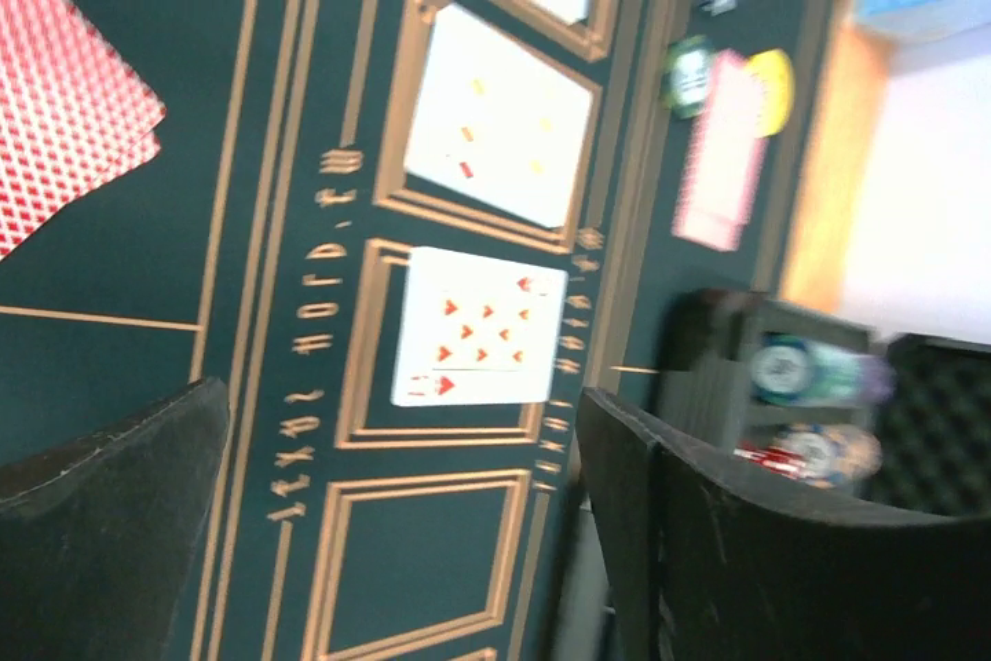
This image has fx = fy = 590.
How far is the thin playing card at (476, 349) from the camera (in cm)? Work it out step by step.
Real size ≈ 6.3 cm
Opposite edges: (470, 403), (488, 257)
Apparent size = √((488 - 470)² + (403 - 257)²) = 147 px
Depth = focal length × real size / apparent size = 590 × 6.3 / 147 = 25.3 cm
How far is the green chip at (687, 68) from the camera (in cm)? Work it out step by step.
Real size ≈ 4.1 cm
Opposite edges: (681, 117), (692, 37)
Apparent size = √((692 - 681)² + (117 - 37)²) = 81 px
Depth = focal length × real size / apparent size = 590 × 4.1 / 81 = 29.9 cm
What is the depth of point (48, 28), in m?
0.148
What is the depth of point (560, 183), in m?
0.270
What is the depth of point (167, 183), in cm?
17.0
